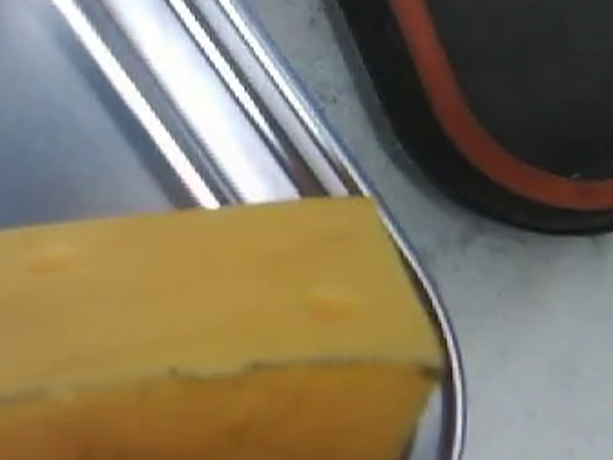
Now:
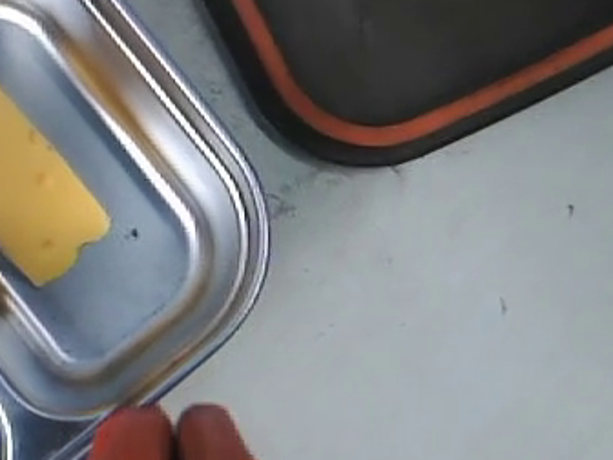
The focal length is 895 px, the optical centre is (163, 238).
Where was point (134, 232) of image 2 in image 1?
hidden
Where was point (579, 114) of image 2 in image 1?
out of view
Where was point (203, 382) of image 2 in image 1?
out of view
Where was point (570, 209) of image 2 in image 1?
out of view
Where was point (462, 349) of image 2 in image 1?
out of view
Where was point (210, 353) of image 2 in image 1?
out of view
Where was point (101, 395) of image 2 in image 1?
out of view
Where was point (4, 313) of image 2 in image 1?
out of view
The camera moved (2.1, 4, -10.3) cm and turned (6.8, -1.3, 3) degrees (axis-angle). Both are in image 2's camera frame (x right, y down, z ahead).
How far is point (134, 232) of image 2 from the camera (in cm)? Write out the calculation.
Same point in image 1: hidden, so can't triangulate
Estimated depth: about 29.1 cm
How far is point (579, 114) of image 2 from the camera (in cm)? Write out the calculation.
Same point in image 1: out of view, so can't triangulate
Estimated depth: about 30.1 cm
